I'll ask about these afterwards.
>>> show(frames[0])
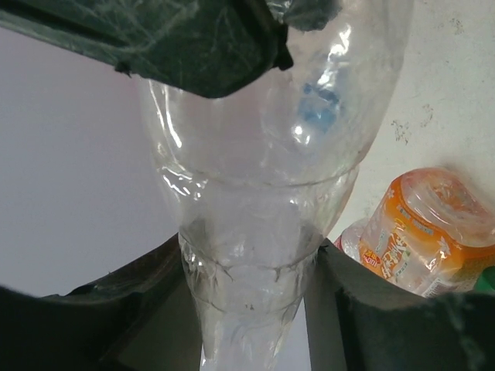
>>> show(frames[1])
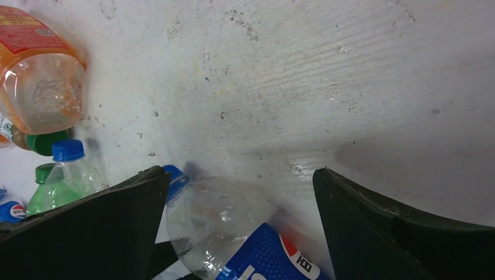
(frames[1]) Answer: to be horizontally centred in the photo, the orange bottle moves right.
